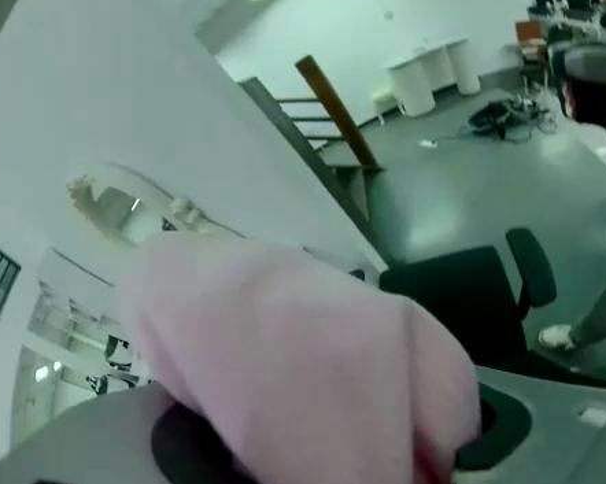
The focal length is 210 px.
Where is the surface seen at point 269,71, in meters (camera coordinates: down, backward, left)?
(-2.071, -2.209, 0.498)

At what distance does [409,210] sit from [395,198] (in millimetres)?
217

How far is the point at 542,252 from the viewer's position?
0.312 m

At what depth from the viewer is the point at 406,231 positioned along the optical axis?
1.454 m

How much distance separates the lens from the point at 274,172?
1.934 feet

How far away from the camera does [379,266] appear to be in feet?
3.124

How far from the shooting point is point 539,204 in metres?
0.786

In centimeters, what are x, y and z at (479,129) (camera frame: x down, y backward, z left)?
(-102.4, -126.8, -145.6)

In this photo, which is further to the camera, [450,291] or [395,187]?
[395,187]

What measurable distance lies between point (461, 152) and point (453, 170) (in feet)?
0.746

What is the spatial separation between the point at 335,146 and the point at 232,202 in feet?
8.636

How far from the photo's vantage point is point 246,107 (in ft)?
1.615

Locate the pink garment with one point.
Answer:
[311,381]

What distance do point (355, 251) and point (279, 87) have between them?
2567mm

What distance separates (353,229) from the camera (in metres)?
0.818

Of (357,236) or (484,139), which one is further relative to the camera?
(484,139)

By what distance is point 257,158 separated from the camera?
1.839 feet

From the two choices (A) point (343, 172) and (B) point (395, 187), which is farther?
(A) point (343, 172)
